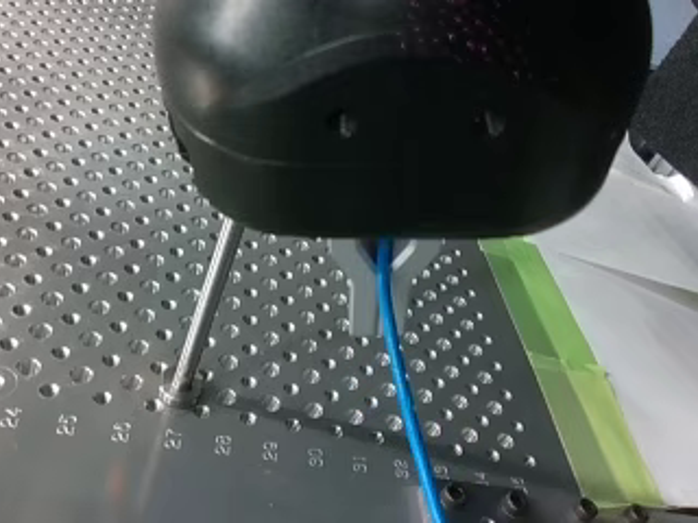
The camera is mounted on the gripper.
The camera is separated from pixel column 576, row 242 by 52.8 centimetres.
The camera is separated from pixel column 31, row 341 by 27.1 centimetres.
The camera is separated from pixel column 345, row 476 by 27.6 centimetres.
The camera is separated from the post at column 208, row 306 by 24.6 centimetres.
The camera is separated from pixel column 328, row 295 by 36.3 centimetres.
